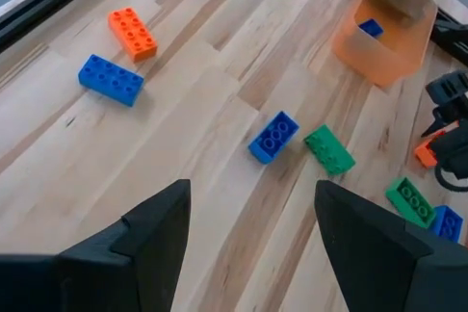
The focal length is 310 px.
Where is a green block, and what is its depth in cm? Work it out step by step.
Pixel: (411, 204)
Opposite edges: (393, 183), (429, 225)
Size in pixels = √((429 - 393)² + (225 - 183)²) = 55 px
Physical size ≈ 7.3 cm
Distance = focal length × physical size / size in pixels = 310 × 7.3 / 55 = 41.1 cm
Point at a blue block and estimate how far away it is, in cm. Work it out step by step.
Pixel: (105, 77)
Opposite edges: (83, 67), (139, 93)
Size in pixels = √((139 - 83)² + (93 - 67)²) = 62 px
Physical size ≈ 6.6 cm
Distance = focal length × physical size / size in pixels = 310 × 6.6 / 62 = 33.0 cm
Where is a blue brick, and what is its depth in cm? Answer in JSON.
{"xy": [445, 226], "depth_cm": 41.4}
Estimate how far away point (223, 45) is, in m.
0.436
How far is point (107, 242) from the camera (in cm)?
6.3
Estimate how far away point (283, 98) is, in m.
0.435
